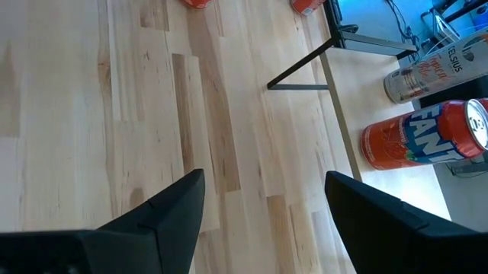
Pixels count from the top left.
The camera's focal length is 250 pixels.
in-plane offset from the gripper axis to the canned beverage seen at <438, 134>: 0.184 m to the right, 0.030 m down
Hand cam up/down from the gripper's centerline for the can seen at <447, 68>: up
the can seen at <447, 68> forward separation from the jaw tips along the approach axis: 0.246 m
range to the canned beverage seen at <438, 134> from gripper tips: 0.233 m
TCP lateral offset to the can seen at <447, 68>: 0.258 m to the right
